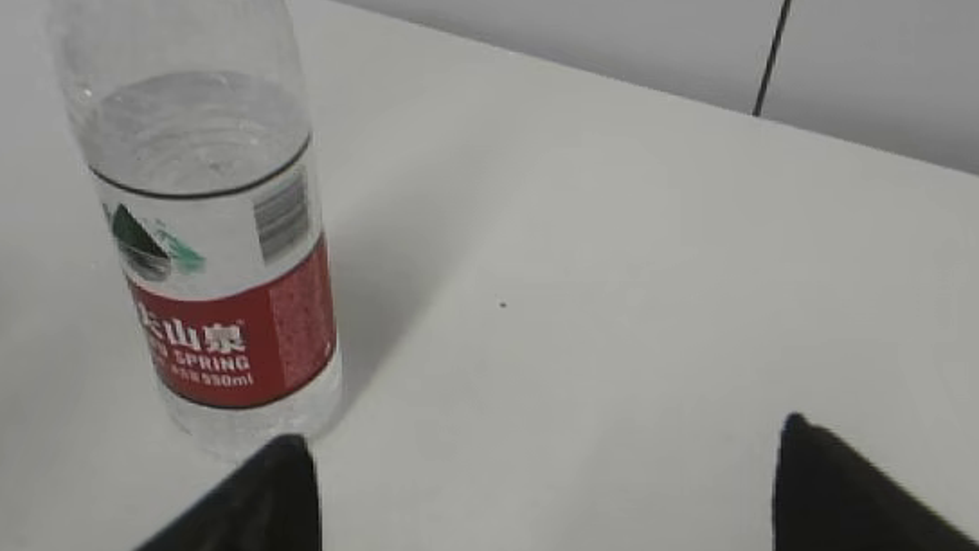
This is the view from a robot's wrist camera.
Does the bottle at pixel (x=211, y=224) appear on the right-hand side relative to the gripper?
No.
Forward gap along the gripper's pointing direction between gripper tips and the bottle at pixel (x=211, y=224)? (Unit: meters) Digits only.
0.138
